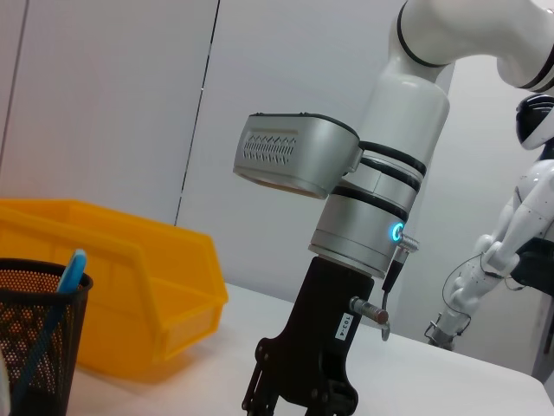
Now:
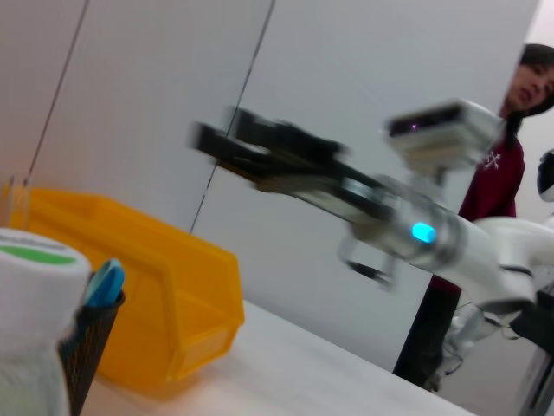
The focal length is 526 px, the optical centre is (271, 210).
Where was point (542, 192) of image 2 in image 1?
[523, 141]
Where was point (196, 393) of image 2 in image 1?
[189, 373]
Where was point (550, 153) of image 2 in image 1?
[525, 102]
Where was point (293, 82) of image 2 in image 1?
[251, 64]
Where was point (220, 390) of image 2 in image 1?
[213, 368]
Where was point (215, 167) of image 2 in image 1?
[188, 160]
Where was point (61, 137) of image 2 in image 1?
[21, 147]
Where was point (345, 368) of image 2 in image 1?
hidden
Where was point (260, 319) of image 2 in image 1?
[252, 300]
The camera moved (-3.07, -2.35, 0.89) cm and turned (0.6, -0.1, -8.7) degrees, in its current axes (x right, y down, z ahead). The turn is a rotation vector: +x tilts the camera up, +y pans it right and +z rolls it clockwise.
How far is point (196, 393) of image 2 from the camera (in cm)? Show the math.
In image 1: (189, 373)
Lens distortion: small
With the camera's turn undone = (189, 373) rotated by (-0.6, 0.1, 8.7) degrees = (165, 365)
Disparity in x = 165 - 196 = -31 px
Pixels from centre = 165 - 271 = -106 px
Depth = (focal length * move right - pixels from centre * move ahead) / disparity = (526 * (-3.07) - (-106) * 0.89) / (-31) = (-1614.82 - (-94.34)) / (-31) = -1520.48 / (-31) = 49.0 cm
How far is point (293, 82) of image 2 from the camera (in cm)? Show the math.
In image 1: (251, 64)
Lens distortion: small
With the camera's turn undone = (251, 64) rotated by (-0.6, 0.1, 8.7) degrees = (274, 69)
Disparity in x = 274 - 293 = -19 px
Pixels from centre = 274 - 271 = 3 px
Depth = (focal length * move right - pixels from centre * move ahead) / disparity = (526 * (-3.07) - 3 * 0.89) / (-19) = (-1614.82 - 2.67) / (-19) = -1617.49 / (-19) = 85.1 cm
